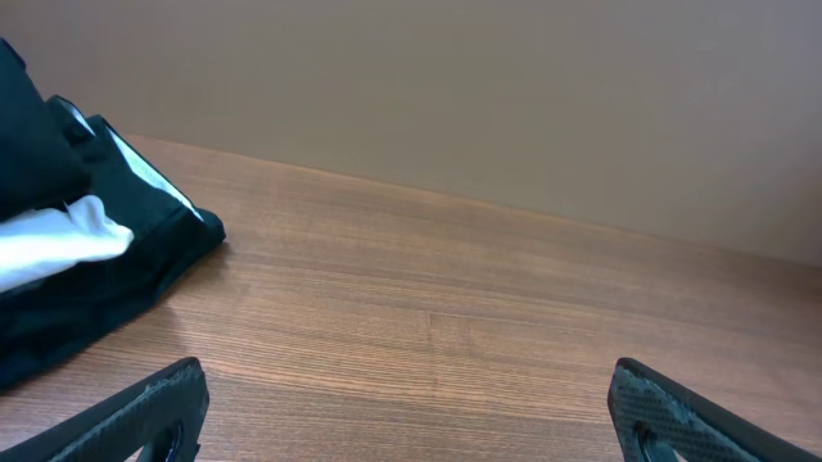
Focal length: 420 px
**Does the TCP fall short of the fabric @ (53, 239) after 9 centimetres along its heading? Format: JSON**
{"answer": true}

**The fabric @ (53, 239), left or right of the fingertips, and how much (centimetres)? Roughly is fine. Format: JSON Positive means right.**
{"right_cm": -21}

